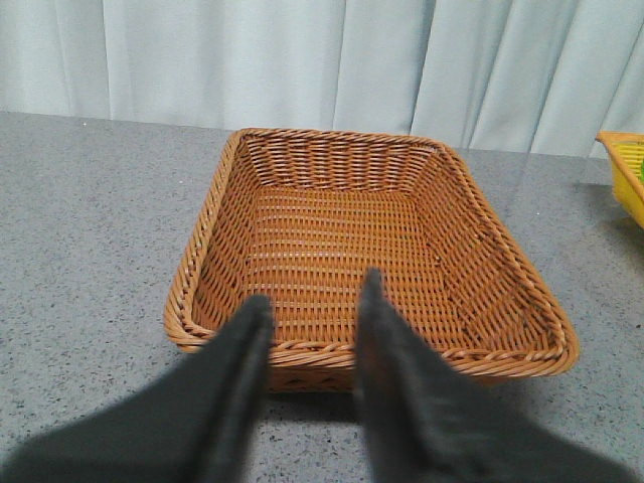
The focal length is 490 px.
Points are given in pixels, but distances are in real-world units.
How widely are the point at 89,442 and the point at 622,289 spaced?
0.50 m

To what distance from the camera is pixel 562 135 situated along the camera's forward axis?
2.424ft

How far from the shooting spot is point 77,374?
31.5 cm

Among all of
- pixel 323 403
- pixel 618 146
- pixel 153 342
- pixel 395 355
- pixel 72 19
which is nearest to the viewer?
pixel 395 355

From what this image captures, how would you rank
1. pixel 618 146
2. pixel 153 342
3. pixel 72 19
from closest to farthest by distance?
1. pixel 153 342
2. pixel 618 146
3. pixel 72 19

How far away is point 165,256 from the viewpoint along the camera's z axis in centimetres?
43.3

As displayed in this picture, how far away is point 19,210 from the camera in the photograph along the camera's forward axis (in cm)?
47.6

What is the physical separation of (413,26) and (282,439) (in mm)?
541

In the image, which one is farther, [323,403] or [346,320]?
[346,320]

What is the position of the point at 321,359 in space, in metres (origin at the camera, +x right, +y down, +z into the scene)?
(-0.001, 0.073, 0.257)

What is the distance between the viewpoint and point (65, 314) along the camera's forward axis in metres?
0.36

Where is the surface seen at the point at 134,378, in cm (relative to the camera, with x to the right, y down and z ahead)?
(-12.0, 10.2, 31.7)

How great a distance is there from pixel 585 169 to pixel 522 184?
0.450 feet

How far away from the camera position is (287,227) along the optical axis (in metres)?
0.47

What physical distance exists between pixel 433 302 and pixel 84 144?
18.84 inches

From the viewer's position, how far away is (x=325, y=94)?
0.69 metres

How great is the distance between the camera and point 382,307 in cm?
10.8

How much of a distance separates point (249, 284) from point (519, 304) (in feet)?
0.66

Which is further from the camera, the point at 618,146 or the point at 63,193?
the point at 618,146

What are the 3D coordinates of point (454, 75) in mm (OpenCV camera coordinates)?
(180, -196, 677)

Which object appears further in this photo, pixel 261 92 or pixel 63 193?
pixel 261 92

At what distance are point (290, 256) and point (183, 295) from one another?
154mm

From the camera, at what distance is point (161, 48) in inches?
25.62
